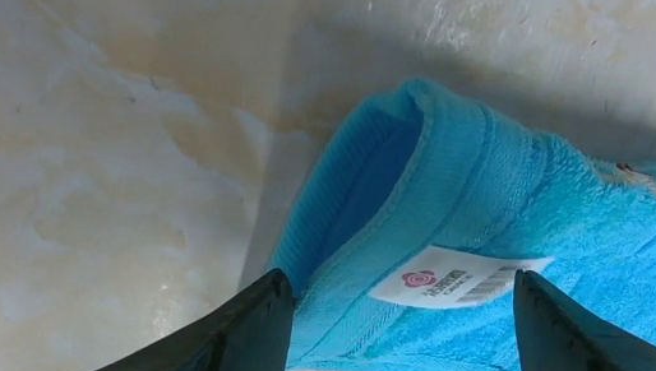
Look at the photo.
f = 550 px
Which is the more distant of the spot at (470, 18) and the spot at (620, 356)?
It's the spot at (470, 18).

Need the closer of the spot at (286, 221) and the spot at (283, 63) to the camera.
The spot at (283, 63) is in front.

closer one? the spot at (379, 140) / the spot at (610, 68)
The spot at (379, 140) is closer.

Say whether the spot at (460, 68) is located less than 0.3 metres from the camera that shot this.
yes

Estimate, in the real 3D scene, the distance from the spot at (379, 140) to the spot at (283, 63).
Somewhere around 0.03 metres.

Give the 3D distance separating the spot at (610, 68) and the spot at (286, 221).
That's roughly 0.11 metres.

